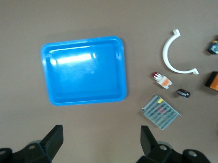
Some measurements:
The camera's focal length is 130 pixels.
1. What's the spacing between the jaw tips and the blue tray located at (85,70)? Tell me briefly.
The distance separating the blue tray located at (85,70) from the fingertips is 43.0 cm.
